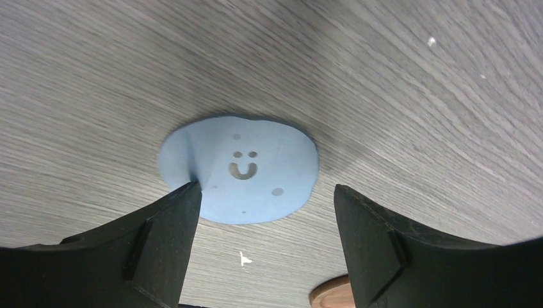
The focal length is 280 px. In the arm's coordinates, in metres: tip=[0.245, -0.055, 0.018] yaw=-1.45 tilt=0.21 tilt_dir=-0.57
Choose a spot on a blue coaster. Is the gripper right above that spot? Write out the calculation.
Blue coaster: at (250, 158)
Going straight down, the gripper lands at: (264, 179)
Offset right in the image ≈ -0.007 m
Offset up in the image ≈ 0.016 m
Image right, in the arm's axes = (cos(yaw), sin(yaw)) = (cos(-1.45), sin(-1.45)) = (0.121, -0.993)
Image up, in the arm's axes = (-sin(yaw), cos(yaw)) = (0.993, 0.121)
Move = offset right · image right + offset up · image up = -0.007 · (0.121, -0.993) + 0.016 · (0.993, 0.121) = (0.015, 0.009) m
New position = tip + move = (0.245, -0.055) + (0.015, 0.009) = (0.260, -0.046) m
Length of the move = √(0.015² + 0.009²) = 0.017 m
Lined up (within 0.02 m)? 0.017 < 0.02, so yes
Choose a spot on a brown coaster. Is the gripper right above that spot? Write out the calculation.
Brown coaster: at (330, 295)
Going straight down, the gripper lands at: (264, 179)
Offset right in the image ≈ 0.064 m
Offset up in the image ≈ -0.174 m
Image right, in the arm's axes = (cos(yaw), sin(yaw)) = (cos(-1.45), sin(-1.45)) = (0.121, -0.993)
Image up, in the arm's axes = (-sin(yaw), cos(yaw)) = (0.993, 0.121)
Move = offset right · image right + offset up · image up = 0.064 · (0.121, -0.993) + (-0.174) · (0.993, 0.121) = (-0.165, -0.085) m
New position = tip + move = (0.245, -0.055) + (-0.165, -0.085) = (0.080, -0.140) m
Length of the move = √((-0.165)² + (-0.085)²) = 0.186 m
Lined up (within 0.02 m)? 0.186 ≥ 0.02, so no
